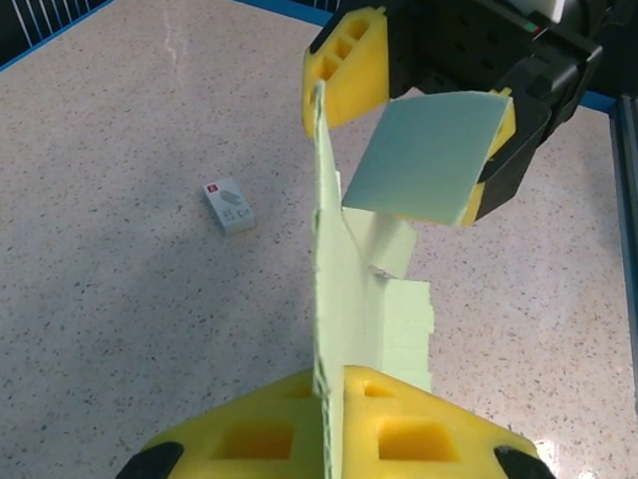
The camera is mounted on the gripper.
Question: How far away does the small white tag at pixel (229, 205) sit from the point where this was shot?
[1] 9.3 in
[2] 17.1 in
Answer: 2

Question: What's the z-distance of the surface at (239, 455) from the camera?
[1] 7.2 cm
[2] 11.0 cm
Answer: 1

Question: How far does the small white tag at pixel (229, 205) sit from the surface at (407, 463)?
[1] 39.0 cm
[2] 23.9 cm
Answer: 1

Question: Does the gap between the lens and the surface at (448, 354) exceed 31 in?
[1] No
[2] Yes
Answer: 1

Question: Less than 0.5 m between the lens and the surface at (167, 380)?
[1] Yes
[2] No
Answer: 1

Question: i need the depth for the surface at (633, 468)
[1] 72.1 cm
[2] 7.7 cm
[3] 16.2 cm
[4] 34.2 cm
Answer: 4

